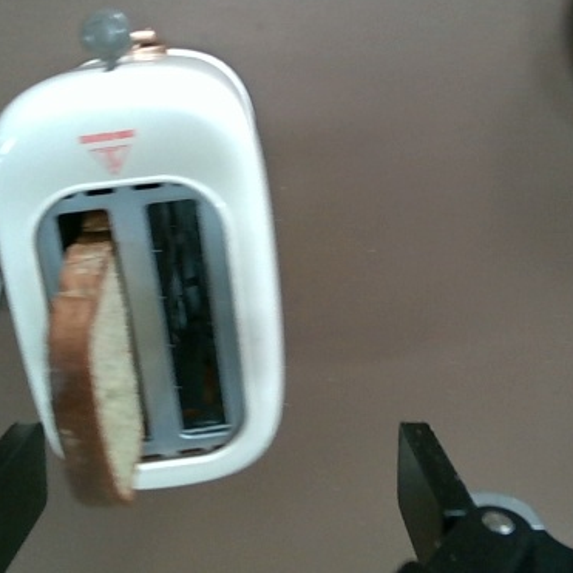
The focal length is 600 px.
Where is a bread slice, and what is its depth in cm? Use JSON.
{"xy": [90, 342], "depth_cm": 22.6}
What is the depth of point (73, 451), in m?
0.224
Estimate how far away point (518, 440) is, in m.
0.532
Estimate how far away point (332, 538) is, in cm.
54.6
